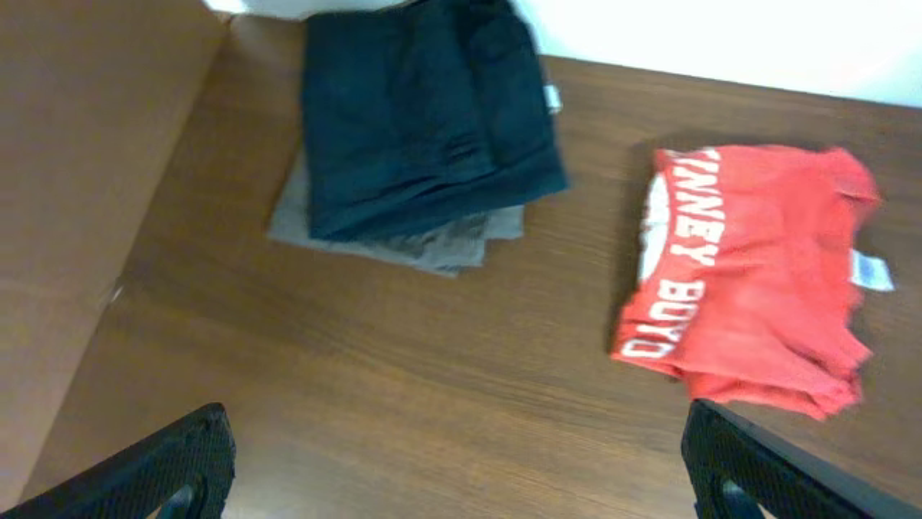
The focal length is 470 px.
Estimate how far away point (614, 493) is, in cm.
45.2
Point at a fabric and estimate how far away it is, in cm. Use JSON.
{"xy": [738, 310], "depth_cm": 43.1}
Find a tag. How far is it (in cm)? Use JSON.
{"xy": [869, 267], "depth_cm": 44.7}
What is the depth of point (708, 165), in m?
0.48
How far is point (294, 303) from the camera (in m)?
0.55
